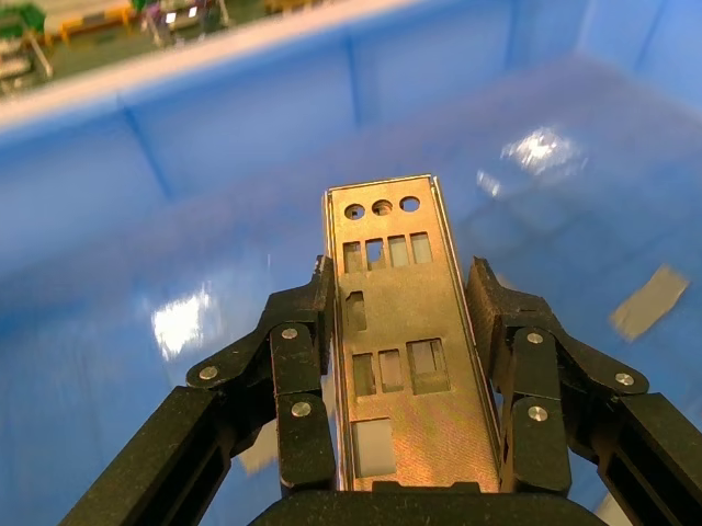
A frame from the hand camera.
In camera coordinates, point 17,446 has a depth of 201 mm.
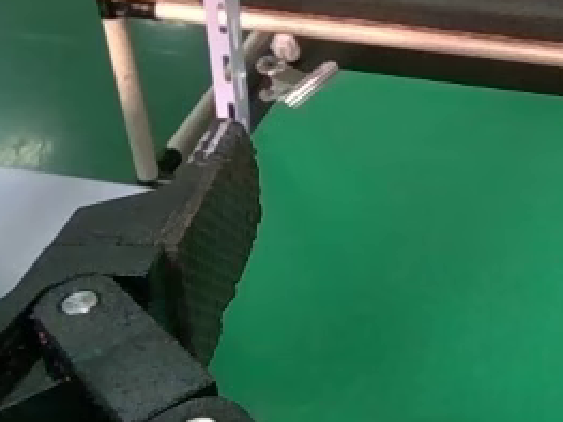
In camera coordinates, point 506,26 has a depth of 1154 mm.
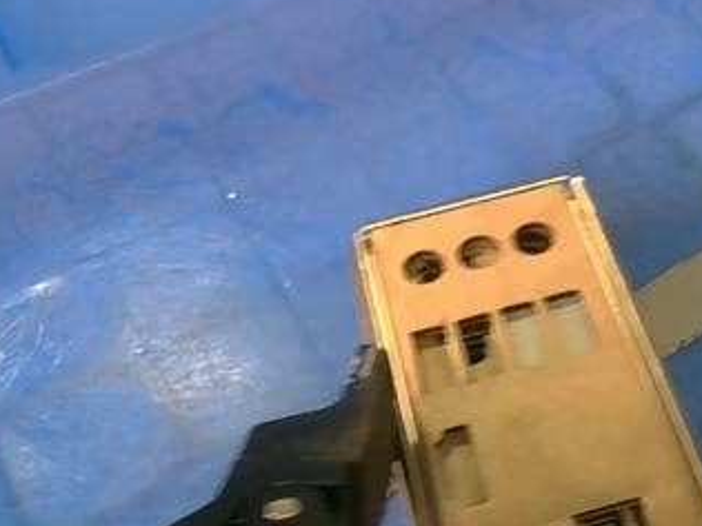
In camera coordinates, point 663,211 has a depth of 211 mm.
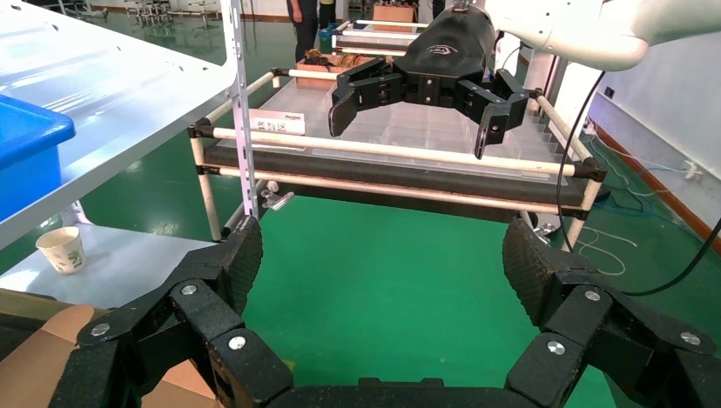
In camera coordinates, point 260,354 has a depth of 84 mm.
